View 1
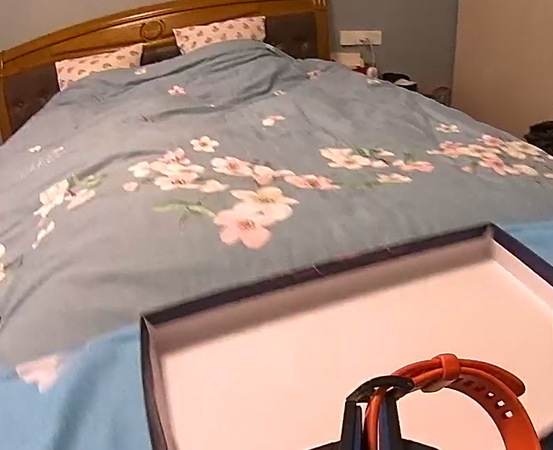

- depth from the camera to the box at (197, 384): 26 centimeters.
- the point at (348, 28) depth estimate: 223 centimeters.
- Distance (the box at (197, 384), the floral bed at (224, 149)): 67 centimeters.
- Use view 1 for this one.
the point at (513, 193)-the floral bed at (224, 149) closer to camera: The point at (513, 193).
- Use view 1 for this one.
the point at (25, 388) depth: 26 centimeters.
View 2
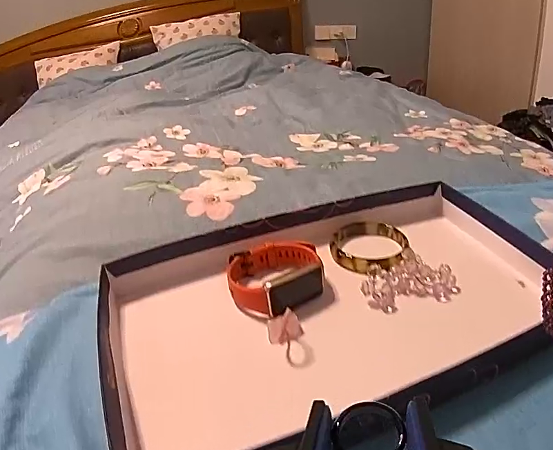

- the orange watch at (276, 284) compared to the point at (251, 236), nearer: The orange watch at (276, 284).
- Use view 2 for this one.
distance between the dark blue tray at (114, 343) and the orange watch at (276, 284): 11 centimeters.
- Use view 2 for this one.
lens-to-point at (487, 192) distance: 40 centimeters.
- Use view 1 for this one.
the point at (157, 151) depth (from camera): 83 centimeters.
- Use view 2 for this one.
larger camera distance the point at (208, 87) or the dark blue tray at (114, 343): The point at (208, 87).
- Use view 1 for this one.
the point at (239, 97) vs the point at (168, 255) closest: The point at (168, 255).
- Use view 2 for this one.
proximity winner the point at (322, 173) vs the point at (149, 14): The point at (322, 173).
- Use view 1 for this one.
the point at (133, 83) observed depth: 171 centimeters.
